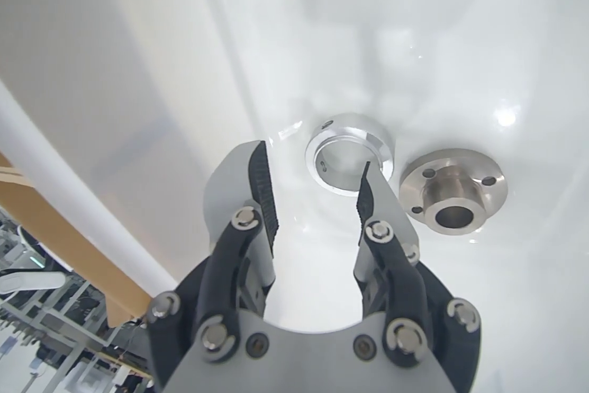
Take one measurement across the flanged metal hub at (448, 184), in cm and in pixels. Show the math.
Actual size ≈ 4.6 cm
Edges: (420, 156), (485, 221)
Size in pixels = √((485 - 420)² + (221 - 156)²) = 92 px
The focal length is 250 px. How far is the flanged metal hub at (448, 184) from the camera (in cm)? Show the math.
Depth = focal length · actual size / size in pixels = 250 · 4.6 / 92 = 12.5 cm
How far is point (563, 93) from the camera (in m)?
0.103
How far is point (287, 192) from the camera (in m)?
0.190
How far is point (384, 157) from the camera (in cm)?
13.2
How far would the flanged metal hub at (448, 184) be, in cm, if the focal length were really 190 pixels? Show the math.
Depth = focal length · actual size / size in pixels = 190 · 4.6 / 92 = 9.5 cm
